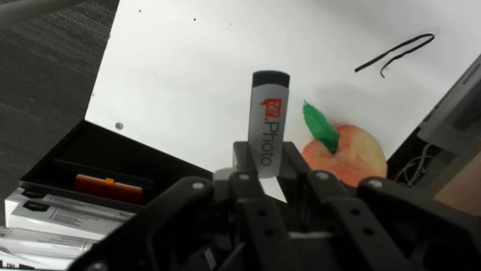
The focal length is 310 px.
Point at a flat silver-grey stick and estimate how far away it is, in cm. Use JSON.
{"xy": [267, 130], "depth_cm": 15.9}
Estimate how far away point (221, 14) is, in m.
0.240
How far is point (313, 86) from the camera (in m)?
0.263
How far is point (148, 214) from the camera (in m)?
0.100
